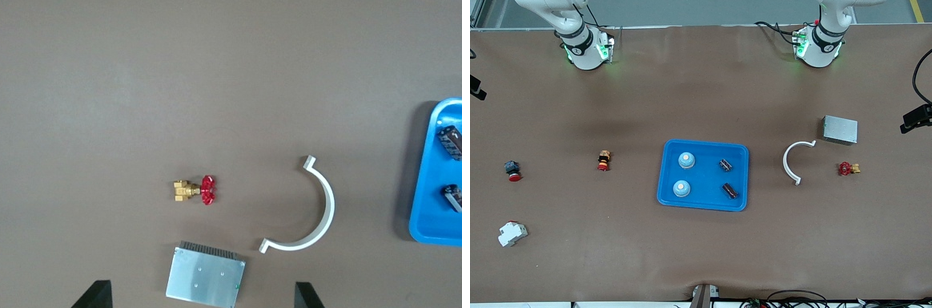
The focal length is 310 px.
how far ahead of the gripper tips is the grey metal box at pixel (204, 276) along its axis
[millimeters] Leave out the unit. 391
